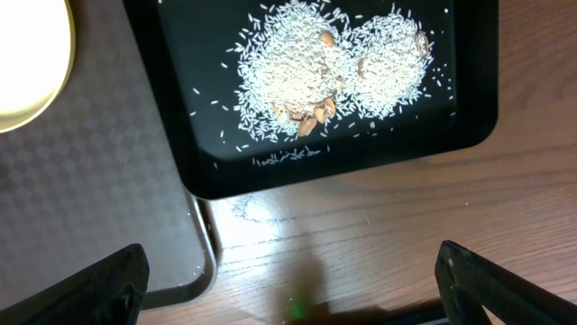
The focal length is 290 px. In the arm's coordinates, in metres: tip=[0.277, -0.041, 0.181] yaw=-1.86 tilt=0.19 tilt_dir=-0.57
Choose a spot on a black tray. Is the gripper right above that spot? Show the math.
Black tray: at (185, 30)
Going straight down, the gripper lands at: (276, 148)
Error right in the image: about -0.077 m
Error up in the image: about 0.104 m
Image right, in the arm's axes = (cos(yaw), sin(yaw)) = (cos(-1.86), sin(-1.86)) = (-0.285, -0.958)
Image up, in the arm's axes = (-sin(yaw), cos(yaw)) = (0.958, -0.285)
Move = error right * image right + error up * image up = -0.077 * (-0.285, -0.958) + 0.104 * (0.958, -0.285) = (0.122, 0.044) m
New position = tip + move = (0.277, -0.041) + (0.122, 0.044) = (0.399, 0.003) m
Length of the move = sqrt(0.122^2 + 0.044^2) = 0.130 m
Lined up (within 0.02 m)? 0.130 >= 0.02, so no
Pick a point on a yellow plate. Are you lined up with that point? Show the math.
Yellow plate: at (37, 23)
Going straight down, the gripper lands at: (276, 148)
Error right in the image: about -0.196 m
Error up in the image: about 0.109 m
Image right, in the arm's axes = (cos(yaw), sin(yaw)) = (cos(-1.86), sin(-1.86)) = (-0.285, -0.958)
Image up, in the arm's axes = (-sin(yaw), cos(yaw)) = (0.958, -0.285)
Move = error right * image right + error up * image up = -0.196 * (-0.285, -0.958) + 0.109 * (0.958, -0.285) = (0.160, 0.157) m
New position = tip + move = (0.277, -0.041) + (0.160, 0.157) = (0.437, 0.116) m
Length of the move = sqrt(0.160^2 + 0.157^2) = 0.224 m
Lined up (within 0.02 m)? 0.224 >= 0.02, so no
